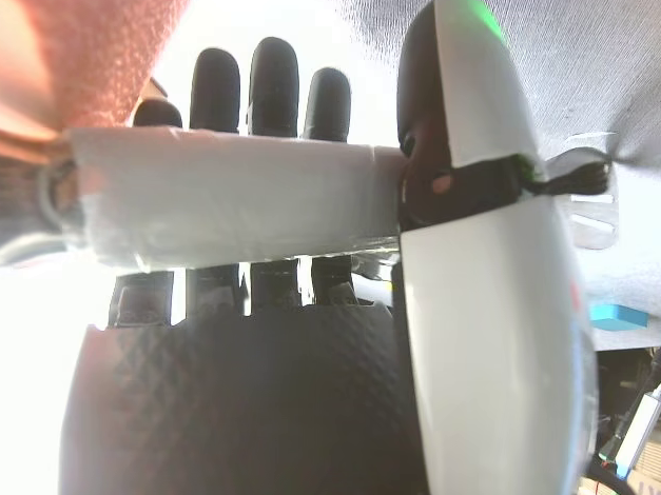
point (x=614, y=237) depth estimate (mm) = 213
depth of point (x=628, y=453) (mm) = 354
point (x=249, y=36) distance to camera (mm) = 153
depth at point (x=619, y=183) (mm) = 166
